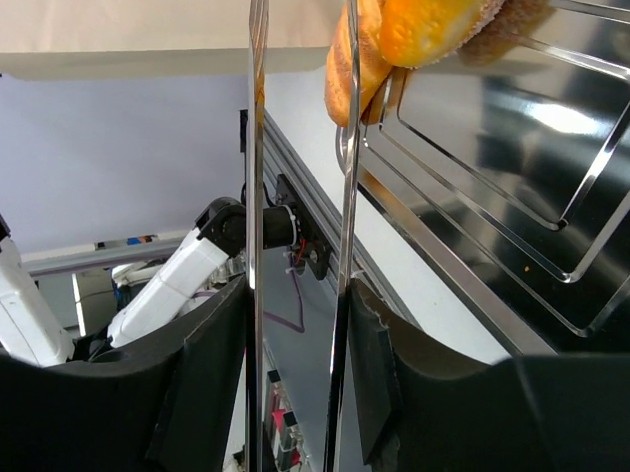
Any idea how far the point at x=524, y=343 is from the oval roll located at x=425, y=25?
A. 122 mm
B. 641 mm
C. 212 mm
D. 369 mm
C
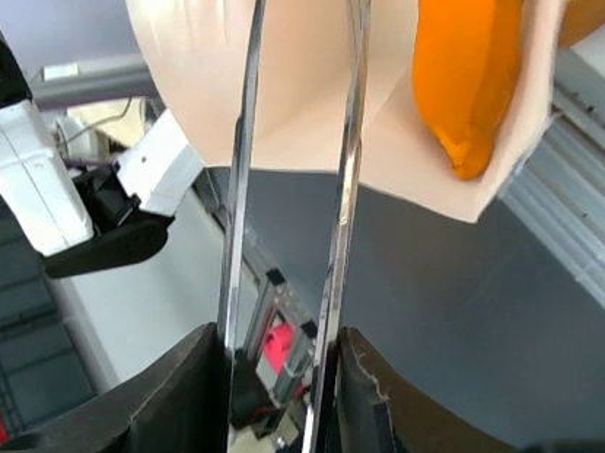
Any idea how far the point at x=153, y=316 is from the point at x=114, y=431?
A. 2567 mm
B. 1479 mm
A
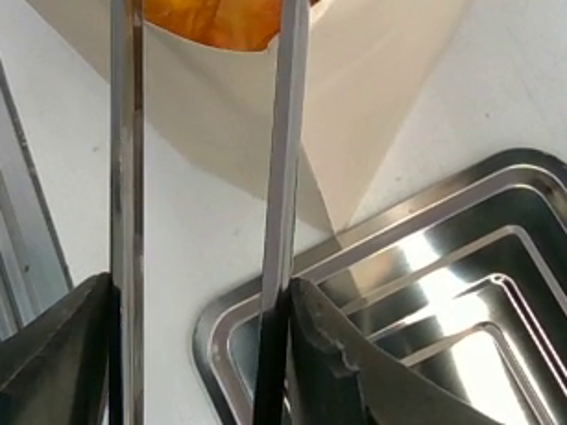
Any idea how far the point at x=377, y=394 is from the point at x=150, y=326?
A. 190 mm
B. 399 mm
B
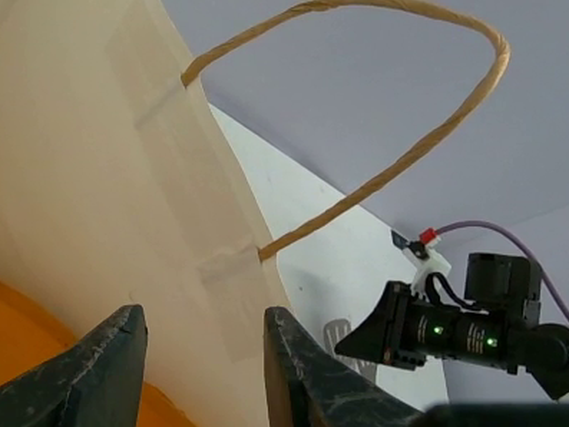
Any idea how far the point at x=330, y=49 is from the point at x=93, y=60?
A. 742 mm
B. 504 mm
B
